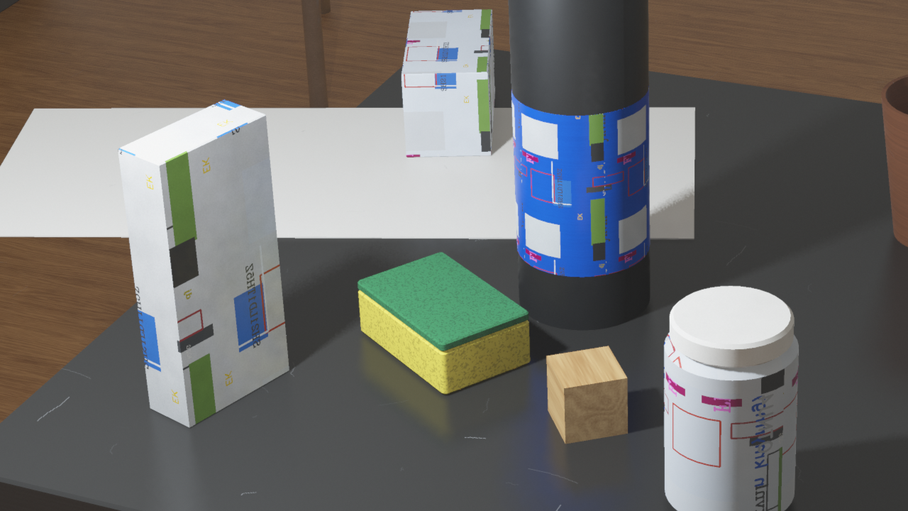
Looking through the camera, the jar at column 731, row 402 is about 4.2 feet away.
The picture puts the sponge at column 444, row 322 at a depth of 4.9 feet.
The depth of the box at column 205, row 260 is 4.7 feet.
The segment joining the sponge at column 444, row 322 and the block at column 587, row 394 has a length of 0.4 feet.
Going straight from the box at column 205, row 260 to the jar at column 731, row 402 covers 1.1 feet.
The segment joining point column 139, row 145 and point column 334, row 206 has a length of 1.1 feet.
